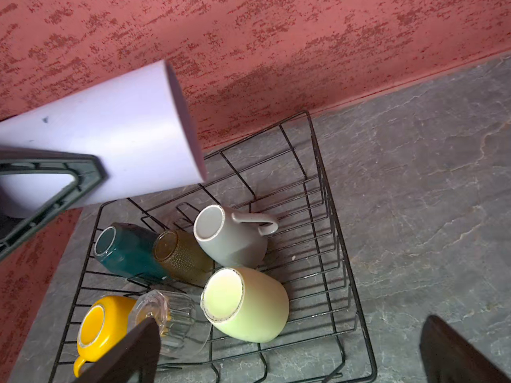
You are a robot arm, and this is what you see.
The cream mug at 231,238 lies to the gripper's left.
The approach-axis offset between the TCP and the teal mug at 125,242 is twenty-eight centimetres.
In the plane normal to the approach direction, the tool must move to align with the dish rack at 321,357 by five centimetres to the right and twenty-seven centimetres down.
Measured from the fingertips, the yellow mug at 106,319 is thirty-nine centimetres away.
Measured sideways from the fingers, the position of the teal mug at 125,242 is twenty-six centimetres to the left.
